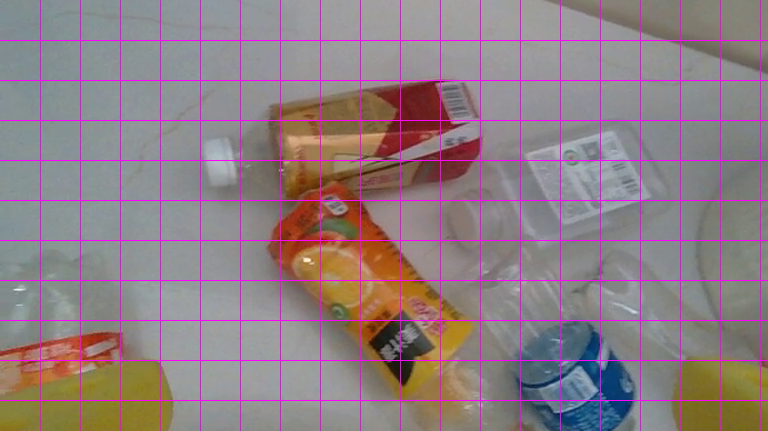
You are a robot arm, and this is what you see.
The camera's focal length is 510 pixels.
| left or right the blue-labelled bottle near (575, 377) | right |
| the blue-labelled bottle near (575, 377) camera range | 288 millimeters |
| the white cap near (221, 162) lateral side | left |
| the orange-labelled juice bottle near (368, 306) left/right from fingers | left: 28 millimeters |
